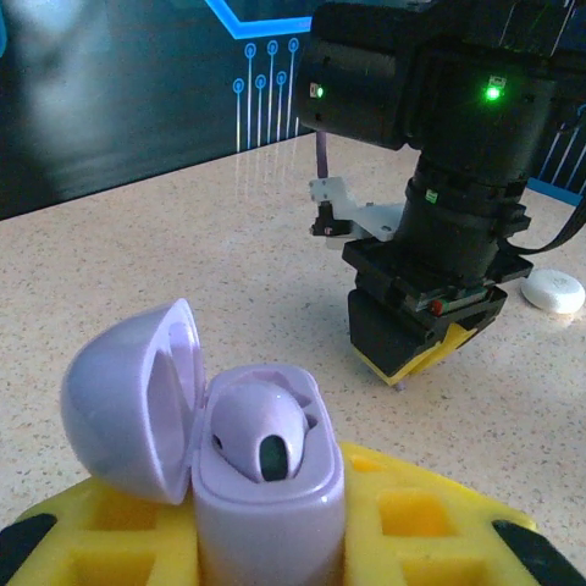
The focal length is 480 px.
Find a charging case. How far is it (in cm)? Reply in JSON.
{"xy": [137, 397], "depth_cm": 5.6}
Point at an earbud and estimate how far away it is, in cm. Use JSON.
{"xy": [259, 421], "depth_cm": 5.9}
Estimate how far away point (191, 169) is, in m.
0.60
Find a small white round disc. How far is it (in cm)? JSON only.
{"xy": [549, 289], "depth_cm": 40.1}
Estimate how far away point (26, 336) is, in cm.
35.1
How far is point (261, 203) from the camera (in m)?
0.54
